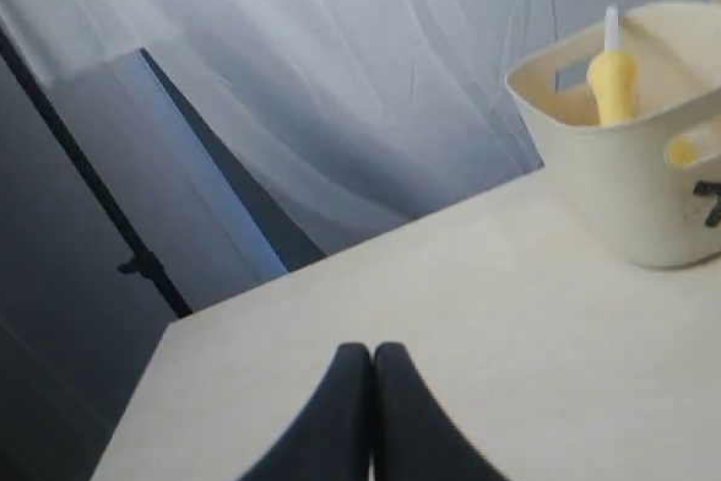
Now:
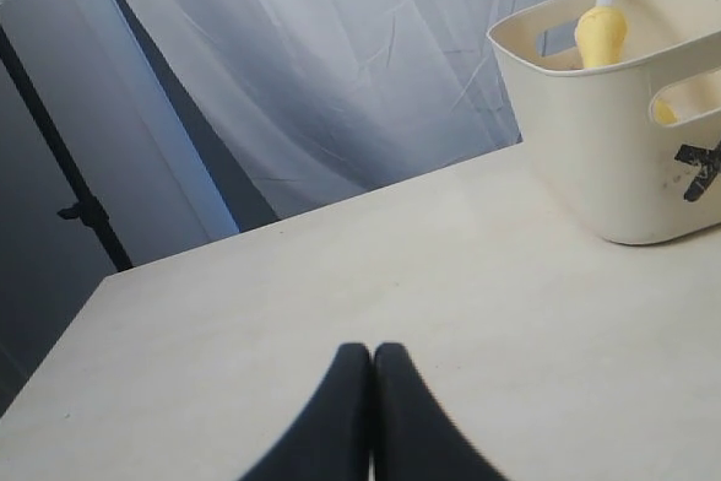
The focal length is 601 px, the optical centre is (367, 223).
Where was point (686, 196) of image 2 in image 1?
[706, 223]
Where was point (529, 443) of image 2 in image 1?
[586, 469]
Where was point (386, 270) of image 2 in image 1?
[435, 308]
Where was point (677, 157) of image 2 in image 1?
[695, 192]
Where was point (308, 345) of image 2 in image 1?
hidden
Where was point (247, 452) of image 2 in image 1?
out of view
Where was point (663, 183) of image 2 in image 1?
[684, 215]
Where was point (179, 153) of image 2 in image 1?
[221, 201]
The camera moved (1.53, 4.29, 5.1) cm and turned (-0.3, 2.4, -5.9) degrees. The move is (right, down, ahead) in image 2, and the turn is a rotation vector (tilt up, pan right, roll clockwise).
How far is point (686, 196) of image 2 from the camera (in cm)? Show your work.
Same point in image 1: (706, 223)
Lens distortion: small
With the camera's turn undone = (706, 223) rotated by (0.3, -2.4, 5.9) degrees = (672, 253)
Disparity in y = 253 - 196 = 57 px
Pixels from centre = 253 - 223 = 30 px
Depth = (focal length · move down - pixels from centre · move ahead) / disparity = (601 · 4.29 - 30 · 5.1) / 57 = (2578.29 - 153) / 57 = 2425.29 / 57 = 42.5 cm
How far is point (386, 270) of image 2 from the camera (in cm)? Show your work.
Same point in image 1: (435, 308)
Lens distortion: small
With the camera's turn undone = (435, 308) rotated by (0.3, -2.4, 5.9) degrees = (401, 310)
Disparity in y = 310 - 270 = 40 px
Pixels from centre = 310 - 223 = 87 px
Depth = (focal length · move down - pixels from centre · move ahead) / disparity = (601 · 4.29 - 87 · 5.1) / 40 = (2578.29 - 443.7) / 40 = 2134.59 / 40 = 53.4 cm
